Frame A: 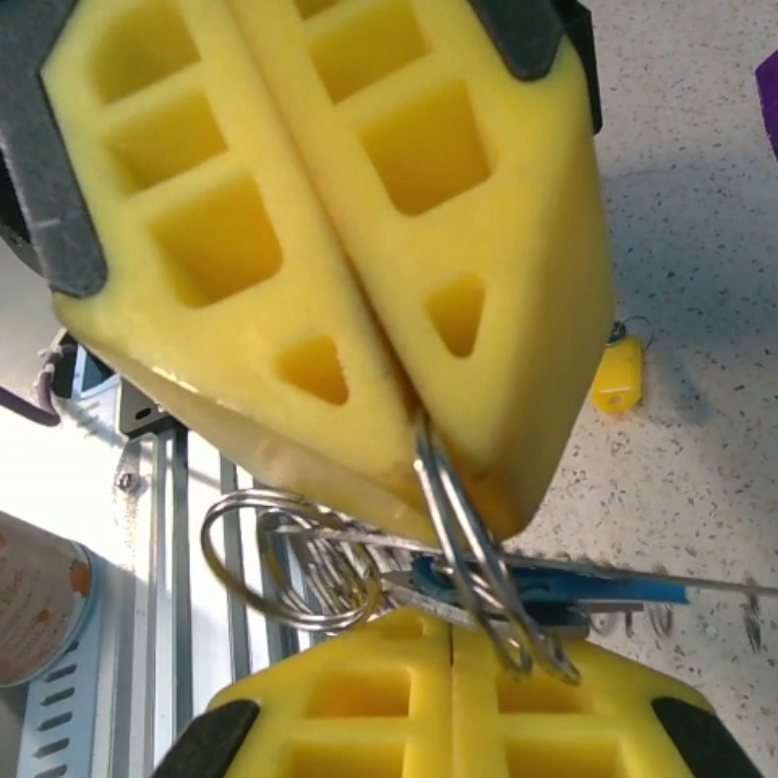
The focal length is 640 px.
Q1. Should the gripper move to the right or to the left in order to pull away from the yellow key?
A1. left

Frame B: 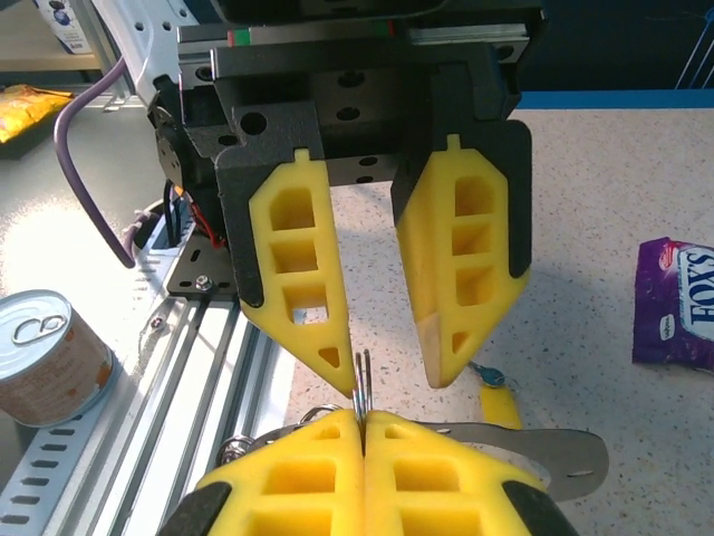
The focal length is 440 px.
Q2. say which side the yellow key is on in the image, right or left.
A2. right

